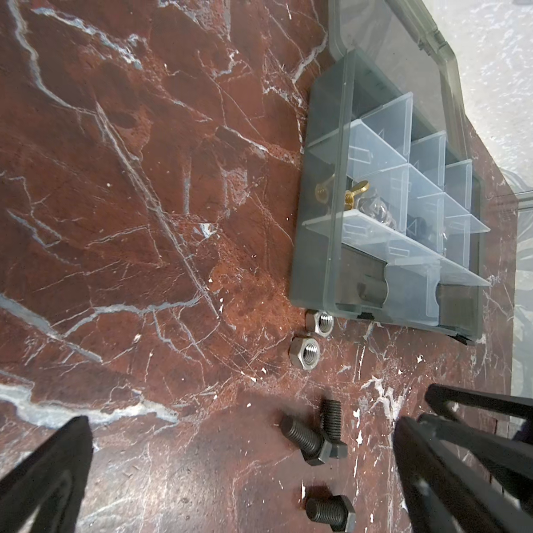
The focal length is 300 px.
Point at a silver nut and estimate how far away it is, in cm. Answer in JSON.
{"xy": [304, 352], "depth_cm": 25.3}
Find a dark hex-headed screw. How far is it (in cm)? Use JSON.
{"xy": [331, 511], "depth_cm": 24.7}
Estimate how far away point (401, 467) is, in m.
0.090
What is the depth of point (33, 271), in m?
0.148
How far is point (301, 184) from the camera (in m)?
0.259
